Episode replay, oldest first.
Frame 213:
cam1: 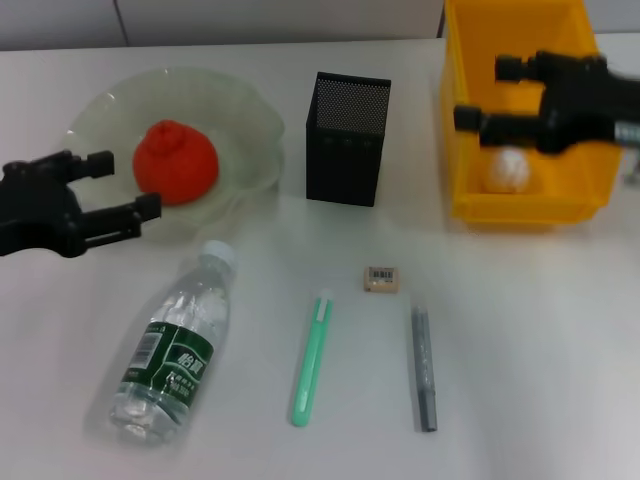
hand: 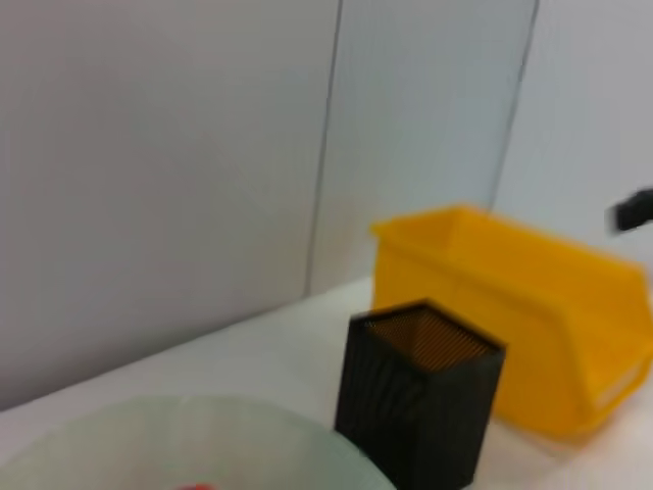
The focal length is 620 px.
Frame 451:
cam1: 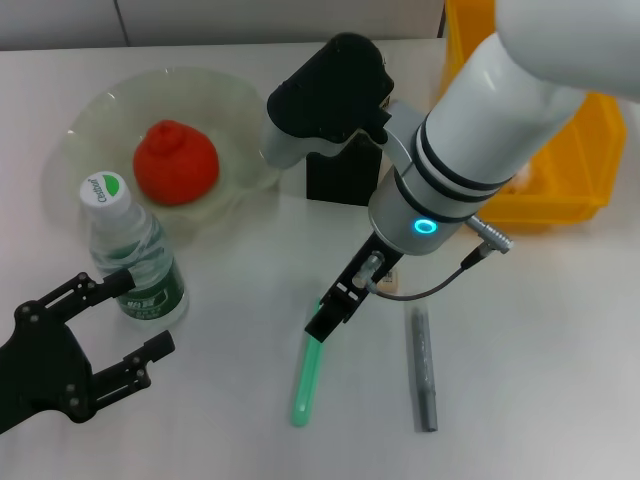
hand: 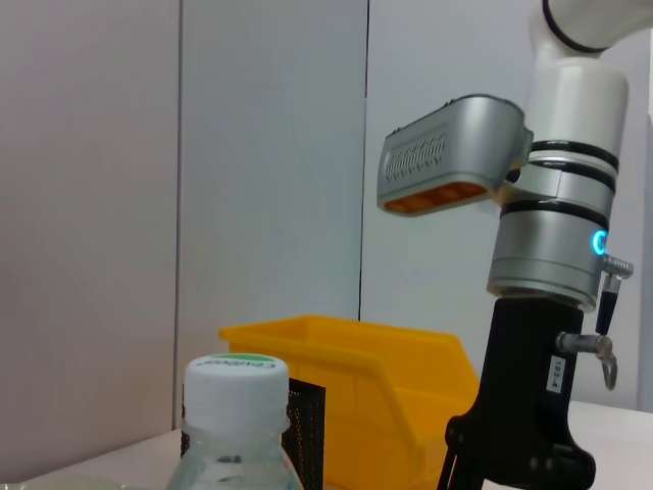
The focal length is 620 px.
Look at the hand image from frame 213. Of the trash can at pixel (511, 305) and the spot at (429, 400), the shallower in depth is the spot at (429, 400).
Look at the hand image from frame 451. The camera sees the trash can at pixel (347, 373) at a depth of 20.1 inches.
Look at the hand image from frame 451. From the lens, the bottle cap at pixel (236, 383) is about 7.0 inches away.
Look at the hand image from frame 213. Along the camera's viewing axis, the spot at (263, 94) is 21.0 inches out.
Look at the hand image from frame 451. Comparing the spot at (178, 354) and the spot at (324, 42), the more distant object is the spot at (324, 42).
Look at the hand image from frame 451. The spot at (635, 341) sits 32.8 inches from the camera.
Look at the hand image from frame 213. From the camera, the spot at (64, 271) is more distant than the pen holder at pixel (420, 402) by 3.8 inches.
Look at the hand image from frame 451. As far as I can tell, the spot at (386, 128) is 39.0 inches from the camera.
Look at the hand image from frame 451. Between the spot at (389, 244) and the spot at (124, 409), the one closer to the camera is the spot at (124, 409).
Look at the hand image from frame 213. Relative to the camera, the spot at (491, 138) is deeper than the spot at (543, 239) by 11.6 inches.
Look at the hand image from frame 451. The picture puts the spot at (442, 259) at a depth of 37.3 inches.
